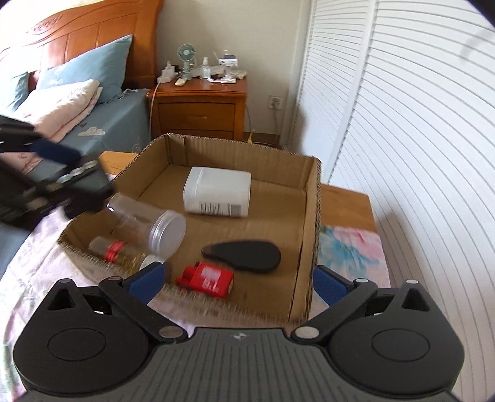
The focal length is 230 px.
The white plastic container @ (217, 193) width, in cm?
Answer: 8.4 centimeters.
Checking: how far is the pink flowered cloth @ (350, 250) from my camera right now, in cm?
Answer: 28.9 centimeters.
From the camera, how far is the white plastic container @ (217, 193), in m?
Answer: 0.284 meters.
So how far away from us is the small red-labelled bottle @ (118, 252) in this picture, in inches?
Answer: 8.1 inches.
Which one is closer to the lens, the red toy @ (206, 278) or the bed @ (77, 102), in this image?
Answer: The red toy.
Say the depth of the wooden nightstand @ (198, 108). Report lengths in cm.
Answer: 99.9 centimeters.
